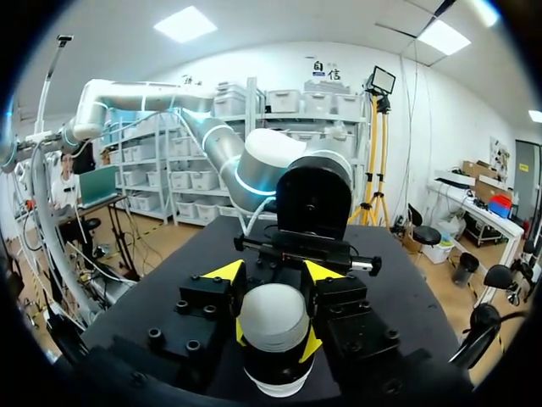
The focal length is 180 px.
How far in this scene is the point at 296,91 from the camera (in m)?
1.467

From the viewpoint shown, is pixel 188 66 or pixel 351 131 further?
pixel 188 66

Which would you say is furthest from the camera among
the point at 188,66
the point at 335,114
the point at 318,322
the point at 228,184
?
the point at 188,66

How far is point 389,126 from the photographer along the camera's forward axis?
1.803 m

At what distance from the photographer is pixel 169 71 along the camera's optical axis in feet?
6.897

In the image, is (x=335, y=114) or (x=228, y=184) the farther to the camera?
(x=335, y=114)

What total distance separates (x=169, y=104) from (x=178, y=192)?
188.7 centimetres

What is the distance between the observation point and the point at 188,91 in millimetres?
445

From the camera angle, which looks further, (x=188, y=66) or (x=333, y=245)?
(x=188, y=66)

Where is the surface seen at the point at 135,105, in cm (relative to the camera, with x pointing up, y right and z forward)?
(29.6, -43.8, 37.1)

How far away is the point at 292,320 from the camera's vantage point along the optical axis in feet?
0.244

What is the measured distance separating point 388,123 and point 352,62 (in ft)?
3.057

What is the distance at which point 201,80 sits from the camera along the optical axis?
2.108 meters

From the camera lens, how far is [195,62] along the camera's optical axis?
6.551 ft

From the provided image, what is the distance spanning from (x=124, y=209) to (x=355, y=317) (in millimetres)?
3770

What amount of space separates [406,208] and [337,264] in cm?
262.7

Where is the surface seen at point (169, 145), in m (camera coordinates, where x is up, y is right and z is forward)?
(0.727, -1.403, 2.011)

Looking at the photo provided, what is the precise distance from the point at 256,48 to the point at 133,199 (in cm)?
304.1

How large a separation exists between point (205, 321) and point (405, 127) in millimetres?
2626

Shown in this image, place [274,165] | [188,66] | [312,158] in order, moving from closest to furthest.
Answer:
[312,158], [274,165], [188,66]

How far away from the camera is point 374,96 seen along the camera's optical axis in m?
1.193

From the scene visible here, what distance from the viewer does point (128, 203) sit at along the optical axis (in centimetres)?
240.7

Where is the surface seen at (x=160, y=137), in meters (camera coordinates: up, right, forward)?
(0.873, -1.608, 2.029)
